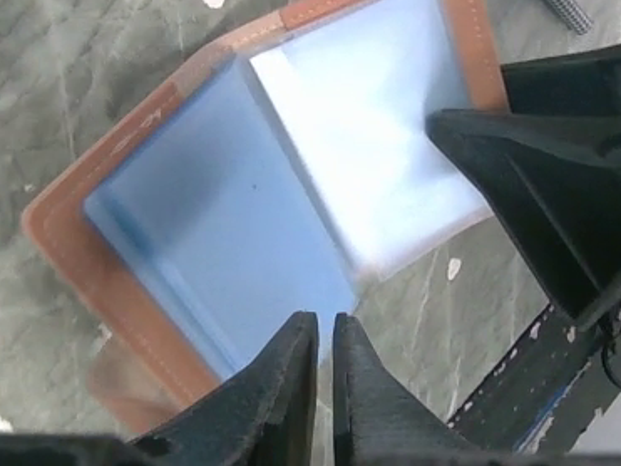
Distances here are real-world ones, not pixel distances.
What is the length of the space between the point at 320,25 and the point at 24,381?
13.3 cm

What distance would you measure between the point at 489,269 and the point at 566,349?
10.4 centimetres

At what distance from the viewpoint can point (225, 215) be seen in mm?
194

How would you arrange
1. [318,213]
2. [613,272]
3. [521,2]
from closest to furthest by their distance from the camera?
[613,272]
[318,213]
[521,2]

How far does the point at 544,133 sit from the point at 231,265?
0.097 m

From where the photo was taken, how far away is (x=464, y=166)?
0.208 metres

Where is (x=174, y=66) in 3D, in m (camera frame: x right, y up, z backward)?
(-0.039, 0.048, -0.192)

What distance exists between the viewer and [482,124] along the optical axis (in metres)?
0.192

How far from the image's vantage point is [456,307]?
11.84 inches

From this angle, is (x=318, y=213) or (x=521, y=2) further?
(x=521, y=2)

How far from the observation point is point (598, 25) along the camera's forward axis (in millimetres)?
324

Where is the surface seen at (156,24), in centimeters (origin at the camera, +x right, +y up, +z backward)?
(-4.3, 5.8, -18.6)

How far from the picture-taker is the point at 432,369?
0.300m

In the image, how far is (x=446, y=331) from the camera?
0.300 metres

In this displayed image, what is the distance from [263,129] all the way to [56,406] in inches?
3.95

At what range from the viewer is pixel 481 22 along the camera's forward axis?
0.204 m

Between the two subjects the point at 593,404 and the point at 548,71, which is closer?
the point at 548,71

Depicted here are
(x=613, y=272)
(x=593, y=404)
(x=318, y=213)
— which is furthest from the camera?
(x=593, y=404)

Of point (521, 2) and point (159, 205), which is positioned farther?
point (521, 2)

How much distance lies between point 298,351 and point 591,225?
4.03 inches

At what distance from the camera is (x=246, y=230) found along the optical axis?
20.0cm

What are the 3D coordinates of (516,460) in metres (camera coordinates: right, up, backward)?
(0.011, -0.012, -0.034)

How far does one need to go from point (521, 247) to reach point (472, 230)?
9.6 cm
